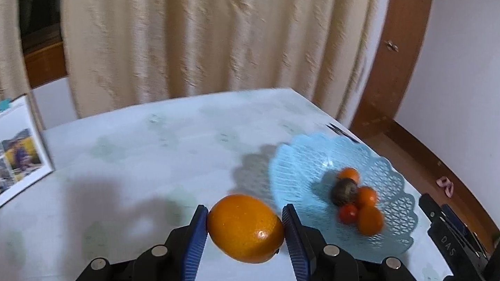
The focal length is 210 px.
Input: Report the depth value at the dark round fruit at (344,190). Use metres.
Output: 0.255 m
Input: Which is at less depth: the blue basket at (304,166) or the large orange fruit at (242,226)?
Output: the large orange fruit
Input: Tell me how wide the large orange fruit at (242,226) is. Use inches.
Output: 1.6 in
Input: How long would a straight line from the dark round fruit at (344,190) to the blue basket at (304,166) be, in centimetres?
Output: 7.4 cm
